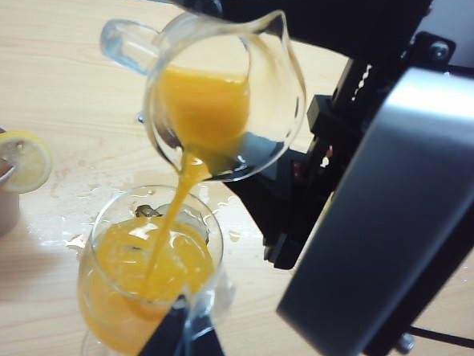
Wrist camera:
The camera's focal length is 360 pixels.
how much distance between gripper fingers and the lemon slice at pixel (29,164)
A rough figure will do. 0.26 meters.
